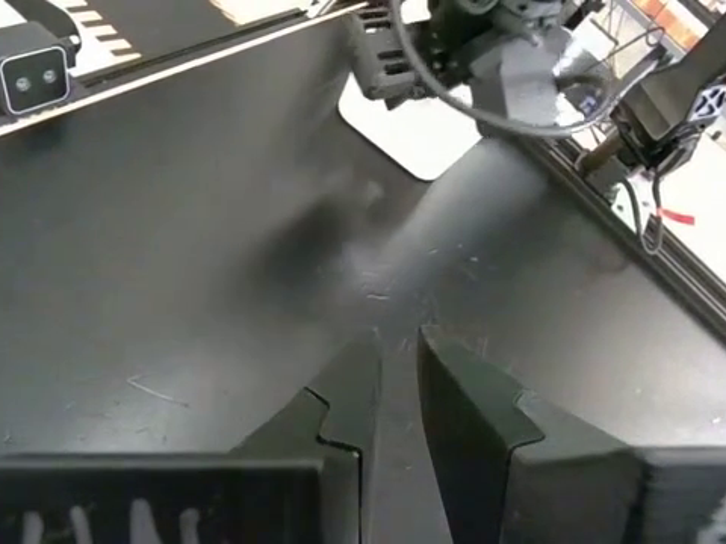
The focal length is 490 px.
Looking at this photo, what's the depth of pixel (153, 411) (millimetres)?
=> 284 millimetres
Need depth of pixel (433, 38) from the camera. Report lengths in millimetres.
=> 322 millimetres
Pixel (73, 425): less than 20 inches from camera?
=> Yes
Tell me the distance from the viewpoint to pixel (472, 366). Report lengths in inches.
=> 3.2 inches
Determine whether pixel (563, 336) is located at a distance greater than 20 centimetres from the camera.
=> Yes
